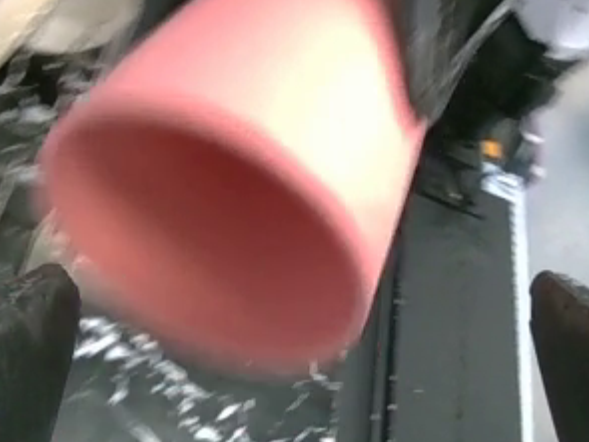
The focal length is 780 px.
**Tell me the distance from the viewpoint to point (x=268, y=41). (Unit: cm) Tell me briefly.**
The photo places point (x=268, y=41) at a depth of 16.3 cm.

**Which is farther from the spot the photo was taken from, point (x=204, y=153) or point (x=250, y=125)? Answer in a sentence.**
Of the pair point (x=204, y=153) and point (x=250, y=125), the one farther out is point (x=204, y=153).

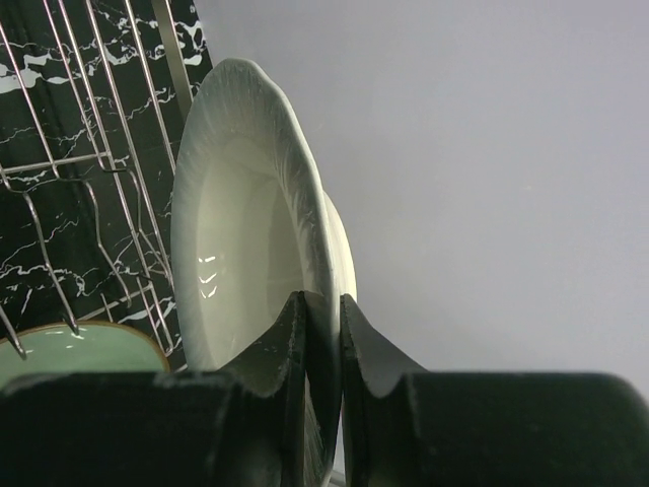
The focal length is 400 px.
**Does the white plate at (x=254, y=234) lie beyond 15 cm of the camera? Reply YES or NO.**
YES

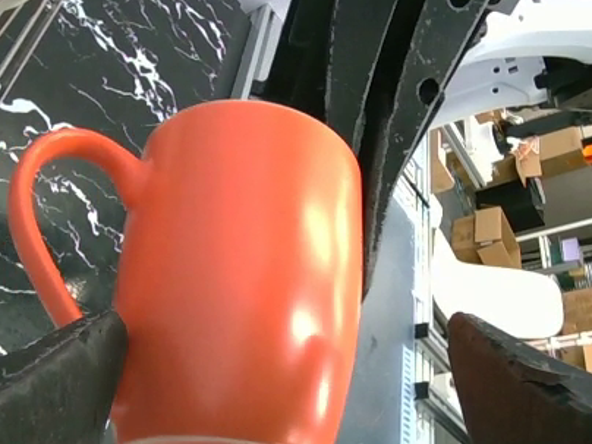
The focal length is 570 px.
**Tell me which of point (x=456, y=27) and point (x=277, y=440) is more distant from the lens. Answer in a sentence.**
Of point (x=456, y=27) and point (x=277, y=440), the one with the larger depth is point (x=456, y=27).

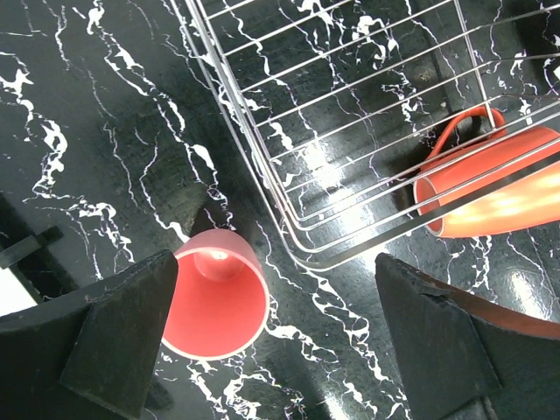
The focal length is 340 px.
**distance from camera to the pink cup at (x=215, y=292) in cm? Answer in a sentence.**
The pink cup at (x=215, y=292) has a depth from the camera of 29.9 cm.

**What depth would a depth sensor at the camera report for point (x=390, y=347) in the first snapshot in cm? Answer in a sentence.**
The range from the camera to point (x=390, y=347) in the first snapshot is 59.2 cm.

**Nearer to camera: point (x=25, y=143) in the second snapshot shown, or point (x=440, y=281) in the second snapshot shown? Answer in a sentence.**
Comparing point (x=25, y=143) in the second snapshot shown and point (x=440, y=281) in the second snapshot shown, the smaller distance from the camera belongs to point (x=25, y=143) in the second snapshot shown.

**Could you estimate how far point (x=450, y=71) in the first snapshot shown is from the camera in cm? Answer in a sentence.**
The distance from the camera to point (x=450, y=71) in the first snapshot shown is 19.7 cm.

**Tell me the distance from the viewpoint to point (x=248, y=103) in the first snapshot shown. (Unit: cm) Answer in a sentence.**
The distance from the camera to point (x=248, y=103) in the first snapshot shown comes out to 14.7 cm.

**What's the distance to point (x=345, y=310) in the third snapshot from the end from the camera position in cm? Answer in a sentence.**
Point (x=345, y=310) in the third snapshot from the end appears at a camera distance of 11.7 cm.

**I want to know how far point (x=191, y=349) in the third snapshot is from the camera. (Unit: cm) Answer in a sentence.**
Along the camera's viewing axis, point (x=191, y=349) in the third snapshot is 14.4 cm out.

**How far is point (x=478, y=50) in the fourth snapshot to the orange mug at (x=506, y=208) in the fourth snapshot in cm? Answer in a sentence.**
As the crow flies, point (x=478, y=50) in the fourth snapshot to the orange mug at (x=506, y=208) in the fourth snapshot is 15.5 cm.

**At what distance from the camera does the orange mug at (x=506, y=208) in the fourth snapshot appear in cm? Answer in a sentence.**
The orange mug at (x=506, y=208) in the fourth snapshot has a depth from the camera of 26.3 cm.

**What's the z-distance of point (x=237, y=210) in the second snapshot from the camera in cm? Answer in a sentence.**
Looking through the camera, point (x=237, y=210) in the second snapshot is about 21.9 cm away.

